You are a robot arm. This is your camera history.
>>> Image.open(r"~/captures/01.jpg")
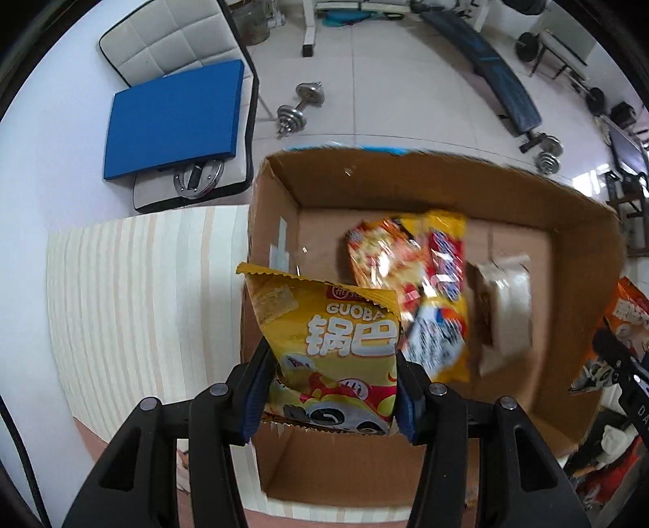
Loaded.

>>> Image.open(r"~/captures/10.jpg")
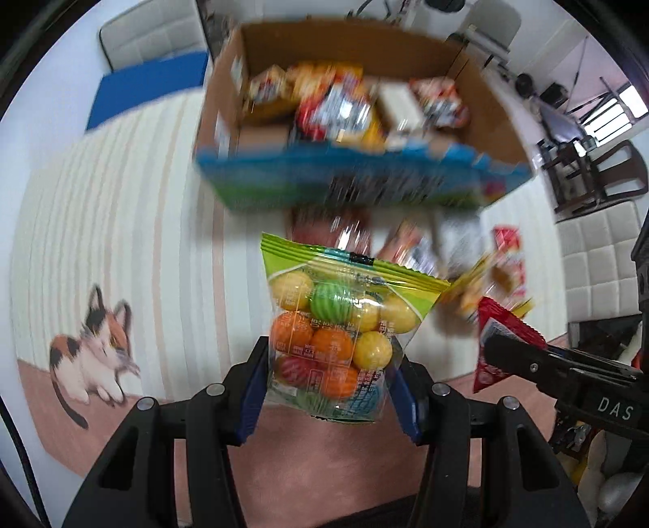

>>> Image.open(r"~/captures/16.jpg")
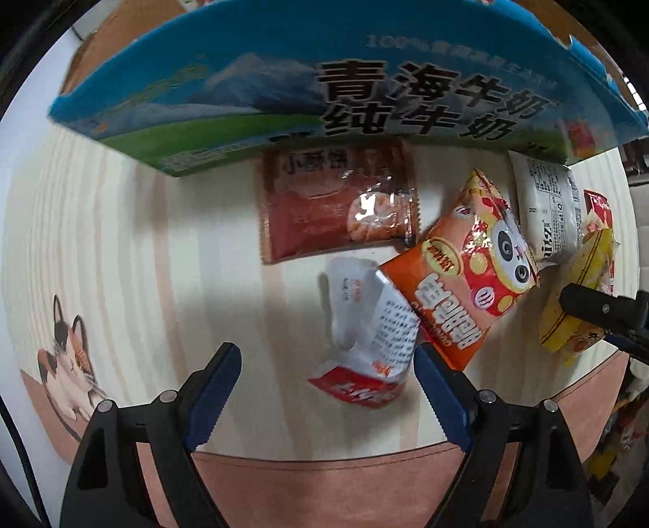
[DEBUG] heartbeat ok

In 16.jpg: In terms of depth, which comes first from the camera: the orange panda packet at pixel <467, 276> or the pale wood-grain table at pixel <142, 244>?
orange panda packet
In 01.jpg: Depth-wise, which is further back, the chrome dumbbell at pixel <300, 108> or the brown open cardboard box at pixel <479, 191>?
chrome dumbbell
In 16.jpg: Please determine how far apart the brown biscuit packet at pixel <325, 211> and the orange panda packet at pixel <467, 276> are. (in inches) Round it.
3
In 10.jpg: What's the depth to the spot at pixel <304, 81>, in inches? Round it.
10
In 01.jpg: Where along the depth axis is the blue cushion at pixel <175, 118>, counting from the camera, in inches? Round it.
18
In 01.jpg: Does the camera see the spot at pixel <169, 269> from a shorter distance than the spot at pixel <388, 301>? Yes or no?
no
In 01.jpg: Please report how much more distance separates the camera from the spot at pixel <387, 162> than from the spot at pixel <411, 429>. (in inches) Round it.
3
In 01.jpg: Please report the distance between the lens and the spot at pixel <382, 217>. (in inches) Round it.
9
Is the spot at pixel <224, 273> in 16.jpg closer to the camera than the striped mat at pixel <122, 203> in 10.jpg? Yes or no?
yes
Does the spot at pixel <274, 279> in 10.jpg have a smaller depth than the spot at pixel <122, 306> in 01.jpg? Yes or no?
yes
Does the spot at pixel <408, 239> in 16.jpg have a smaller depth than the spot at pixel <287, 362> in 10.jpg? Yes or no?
no
